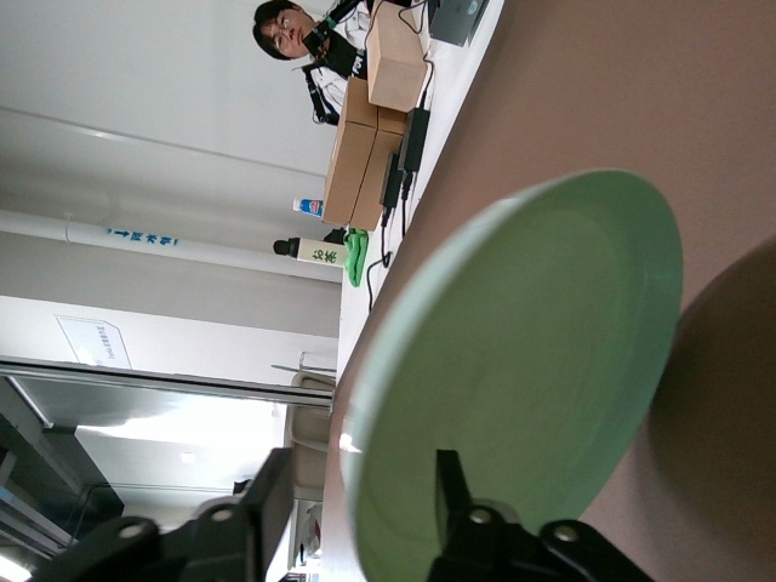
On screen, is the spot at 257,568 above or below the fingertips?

In the picture, the spot at 257,568 is below the fingertips.

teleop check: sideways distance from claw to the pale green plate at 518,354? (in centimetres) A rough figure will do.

Should be 6 cm right.

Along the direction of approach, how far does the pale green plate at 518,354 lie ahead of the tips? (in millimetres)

Approx. 13 mm.

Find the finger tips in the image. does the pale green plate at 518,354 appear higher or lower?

In the image, the pale green plate at 518,354 appears higher than the finger tips.

